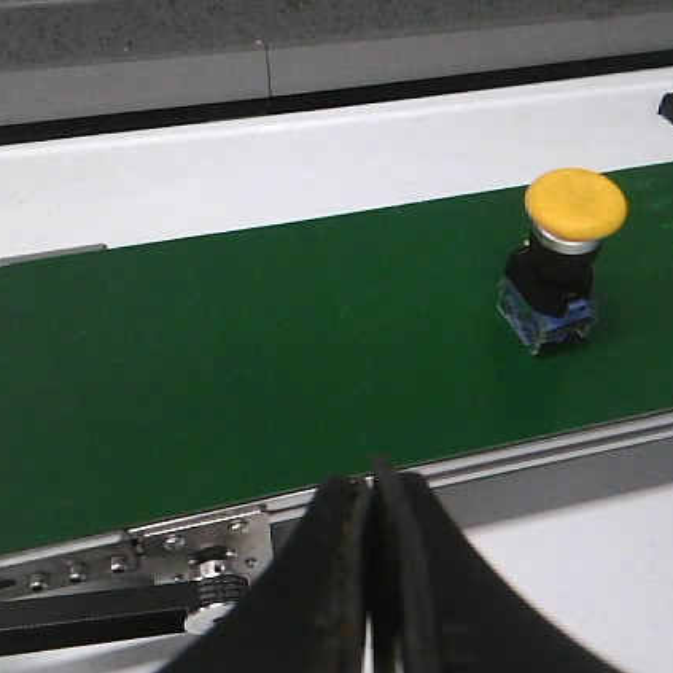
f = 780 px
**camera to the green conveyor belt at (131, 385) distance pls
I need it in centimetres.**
33.5

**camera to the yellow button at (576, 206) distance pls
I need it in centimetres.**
29.2

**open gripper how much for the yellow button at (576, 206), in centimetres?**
3.7

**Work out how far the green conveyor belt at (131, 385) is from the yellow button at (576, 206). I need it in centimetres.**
19.7

